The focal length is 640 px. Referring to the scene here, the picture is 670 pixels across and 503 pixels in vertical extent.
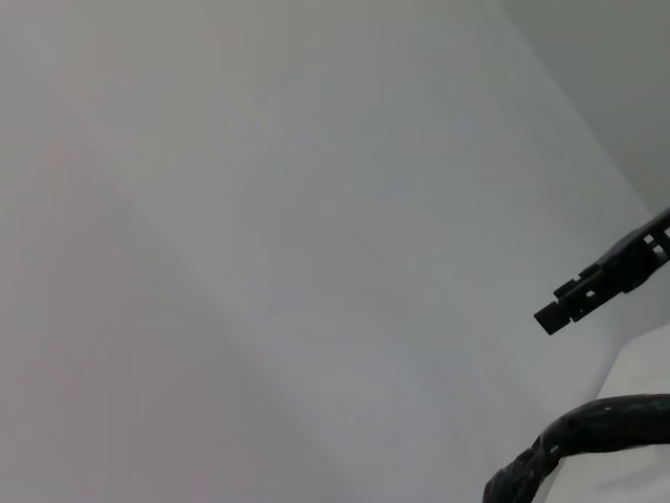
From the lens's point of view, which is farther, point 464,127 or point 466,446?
point 464,127

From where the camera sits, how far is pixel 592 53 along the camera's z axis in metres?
0.735

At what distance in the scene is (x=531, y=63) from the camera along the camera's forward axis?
71.7 cm

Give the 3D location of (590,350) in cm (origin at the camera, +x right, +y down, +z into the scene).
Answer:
(25.4, 9.3, 62.2)

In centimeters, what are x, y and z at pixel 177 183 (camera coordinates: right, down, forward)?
(-9.7, -4.5, 41.2)

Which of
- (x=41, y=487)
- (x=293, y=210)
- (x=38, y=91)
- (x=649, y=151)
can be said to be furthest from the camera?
(x=649, y=151)

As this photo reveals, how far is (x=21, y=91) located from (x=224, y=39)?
0.155m

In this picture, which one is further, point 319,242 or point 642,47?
point 642,47

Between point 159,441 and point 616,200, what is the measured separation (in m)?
0.586

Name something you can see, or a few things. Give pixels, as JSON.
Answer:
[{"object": "dark curved handle", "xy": [576, 441]}]

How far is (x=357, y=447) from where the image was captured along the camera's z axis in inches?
16.97

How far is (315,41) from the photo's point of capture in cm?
52.4

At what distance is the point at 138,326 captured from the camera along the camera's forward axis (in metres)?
0.362

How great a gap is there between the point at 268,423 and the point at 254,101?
0.758 ft

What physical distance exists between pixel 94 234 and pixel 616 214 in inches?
22.67

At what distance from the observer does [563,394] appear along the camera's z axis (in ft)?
1.897

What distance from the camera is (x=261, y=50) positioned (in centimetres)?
48.5

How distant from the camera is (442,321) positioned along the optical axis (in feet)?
1.718
